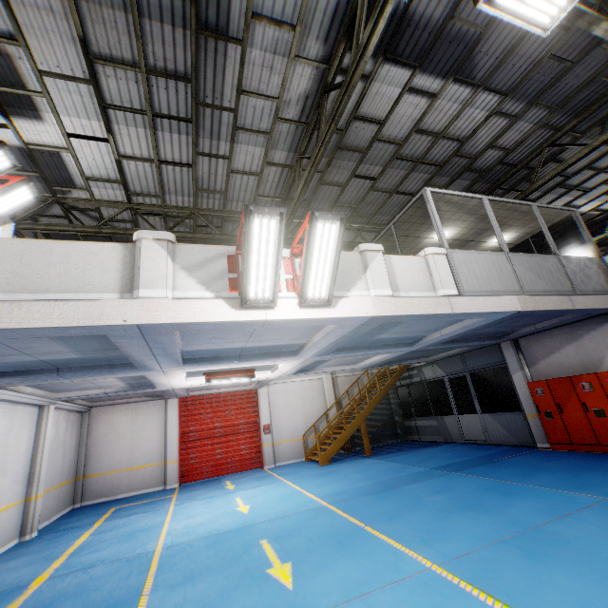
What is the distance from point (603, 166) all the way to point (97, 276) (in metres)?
16.2

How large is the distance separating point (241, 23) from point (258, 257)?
15.2 feet

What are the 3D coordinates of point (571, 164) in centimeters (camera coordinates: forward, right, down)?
(896, 788, -410)

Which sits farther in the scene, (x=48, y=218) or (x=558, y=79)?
(x=48, y=218)

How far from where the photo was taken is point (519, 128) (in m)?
8.92

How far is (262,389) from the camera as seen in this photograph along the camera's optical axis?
1603cm

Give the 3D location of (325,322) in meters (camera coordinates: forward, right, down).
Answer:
(5.71, 0.40, 0.35)

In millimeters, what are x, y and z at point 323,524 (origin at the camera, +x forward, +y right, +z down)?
(6449, 413, 4686)

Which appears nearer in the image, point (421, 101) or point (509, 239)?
point (421, 101)

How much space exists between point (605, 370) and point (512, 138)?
24.8 feet

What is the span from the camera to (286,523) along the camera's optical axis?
6832mm

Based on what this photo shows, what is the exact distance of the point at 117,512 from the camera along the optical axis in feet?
33.8

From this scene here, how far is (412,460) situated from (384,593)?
879 centimetres

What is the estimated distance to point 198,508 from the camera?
30.3 ft

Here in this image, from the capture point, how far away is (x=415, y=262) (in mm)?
6746

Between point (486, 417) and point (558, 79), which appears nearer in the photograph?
point (558, 79)

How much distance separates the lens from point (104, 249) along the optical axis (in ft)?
15.6

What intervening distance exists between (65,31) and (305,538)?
10.3 meters

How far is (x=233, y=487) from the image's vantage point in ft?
37.8

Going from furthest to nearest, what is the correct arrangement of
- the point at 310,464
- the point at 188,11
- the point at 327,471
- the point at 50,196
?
the point at 310,464 > the point at 327,471 > the point at 50,196 > the point at 188,11

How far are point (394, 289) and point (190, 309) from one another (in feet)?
13.0

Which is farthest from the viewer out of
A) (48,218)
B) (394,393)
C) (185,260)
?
(394,393)

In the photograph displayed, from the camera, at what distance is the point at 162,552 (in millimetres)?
6238
